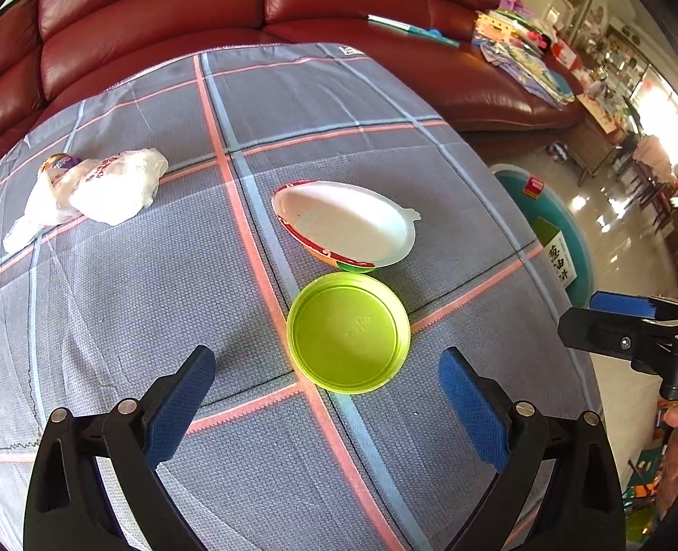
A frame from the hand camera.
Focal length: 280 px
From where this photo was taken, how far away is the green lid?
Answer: ~12.7cm.
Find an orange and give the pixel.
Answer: I can't see the orange here.
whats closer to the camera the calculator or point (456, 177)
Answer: There isn't a calculator in this view.
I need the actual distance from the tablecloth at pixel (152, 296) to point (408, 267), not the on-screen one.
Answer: ~13.8cm.
